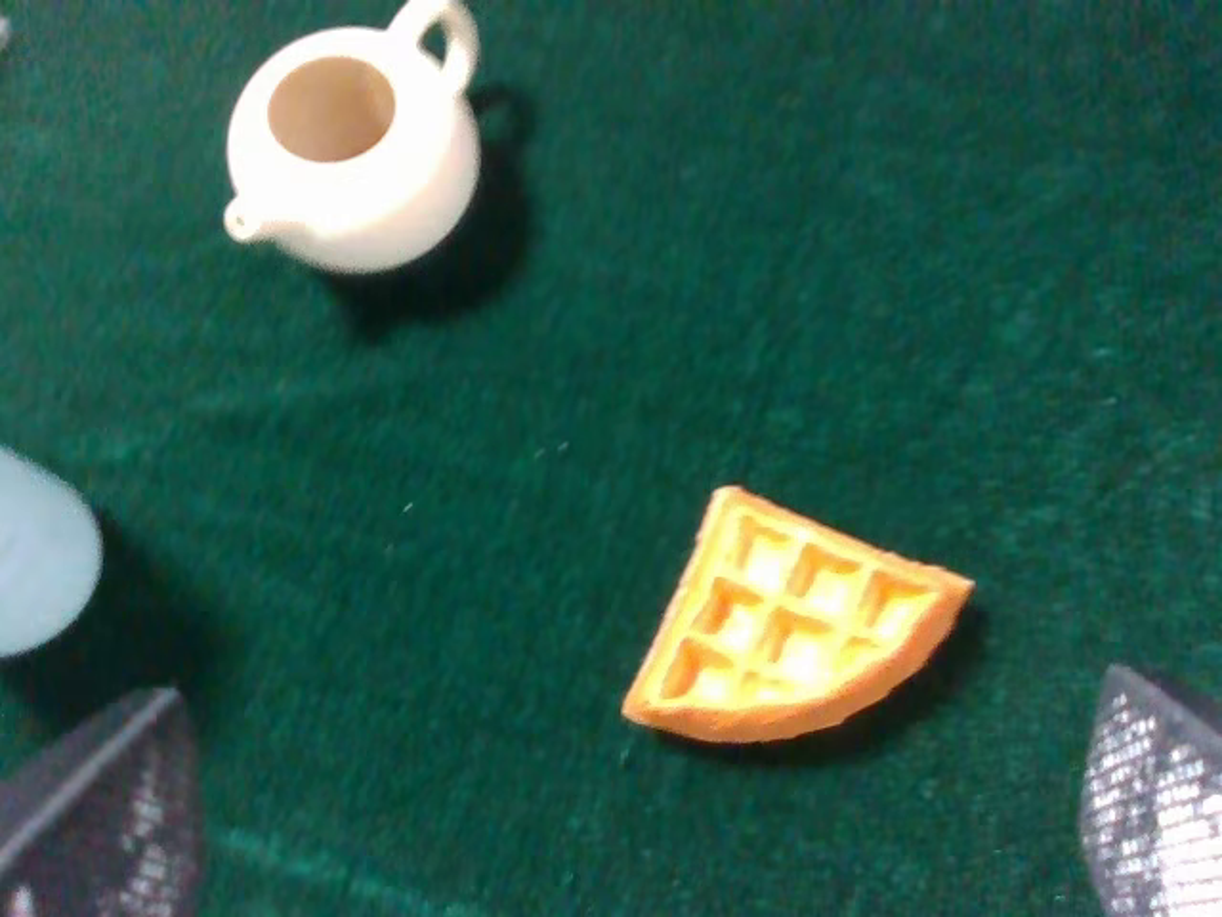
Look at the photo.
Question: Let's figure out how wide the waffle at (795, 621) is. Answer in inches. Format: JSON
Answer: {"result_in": 2.9}

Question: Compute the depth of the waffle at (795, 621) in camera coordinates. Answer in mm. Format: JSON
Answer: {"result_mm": 365}

